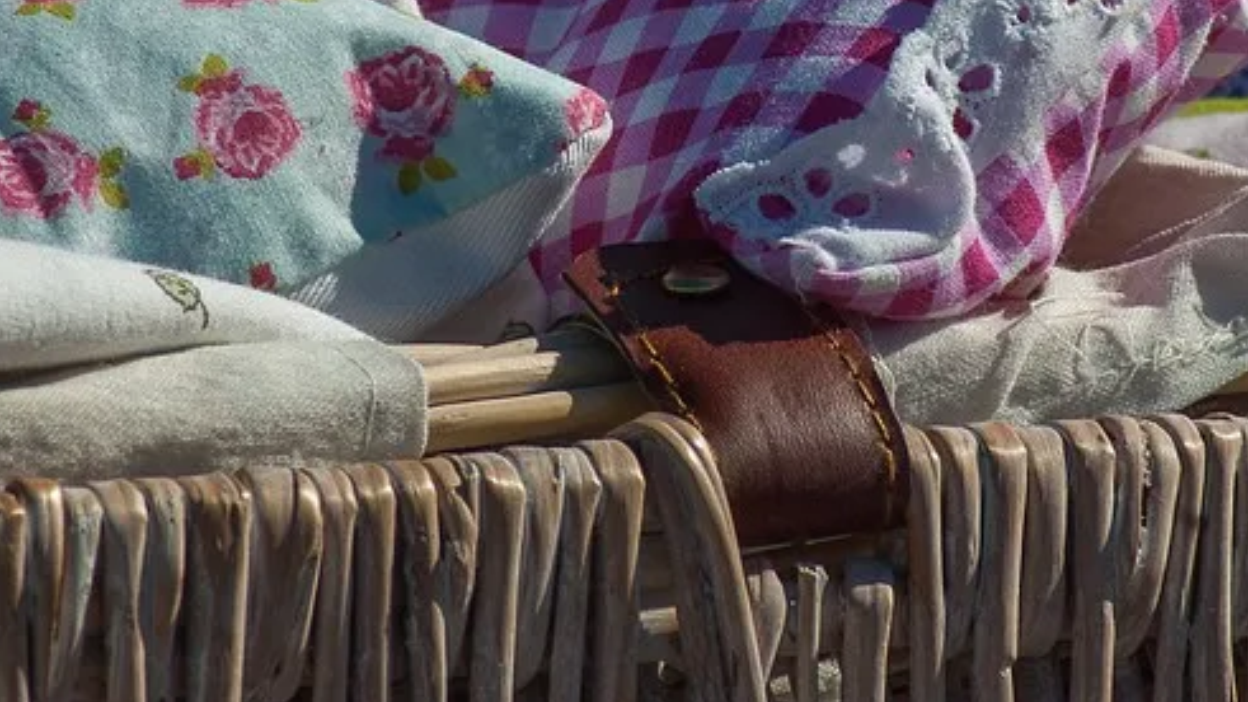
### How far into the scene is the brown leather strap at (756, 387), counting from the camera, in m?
About 0.588 m.

